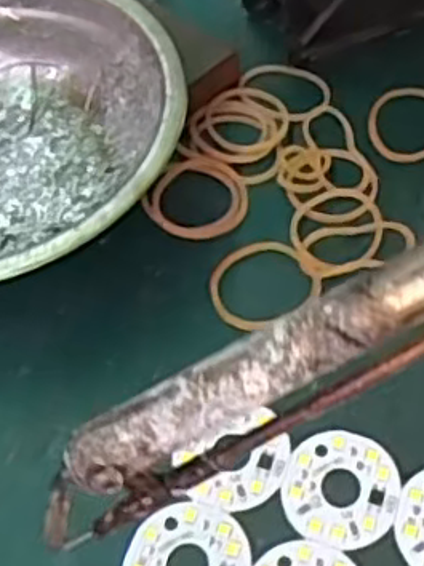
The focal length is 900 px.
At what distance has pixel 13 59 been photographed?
326mm

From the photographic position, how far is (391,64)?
1.094ft

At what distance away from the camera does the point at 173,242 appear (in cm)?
29.4

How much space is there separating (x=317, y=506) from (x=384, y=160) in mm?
125

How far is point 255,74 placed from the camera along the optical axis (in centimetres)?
33.7

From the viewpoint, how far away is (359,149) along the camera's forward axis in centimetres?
30.9

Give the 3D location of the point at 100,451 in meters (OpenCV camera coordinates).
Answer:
(-0.021, 0.032, 0.183)

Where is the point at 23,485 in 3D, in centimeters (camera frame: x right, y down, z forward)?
(-4.9, 5.3, 25.6)

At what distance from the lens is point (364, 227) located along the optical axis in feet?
0.957

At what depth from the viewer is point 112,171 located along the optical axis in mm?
307

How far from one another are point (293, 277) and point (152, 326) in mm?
46

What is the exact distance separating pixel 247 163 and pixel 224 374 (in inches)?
5.85

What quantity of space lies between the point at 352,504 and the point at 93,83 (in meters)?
0.170

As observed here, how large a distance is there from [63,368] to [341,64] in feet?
0.506

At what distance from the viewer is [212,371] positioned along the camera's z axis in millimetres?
176

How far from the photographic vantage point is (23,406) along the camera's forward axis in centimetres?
26.7

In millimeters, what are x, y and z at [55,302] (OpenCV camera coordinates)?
(-47, 5, 284)
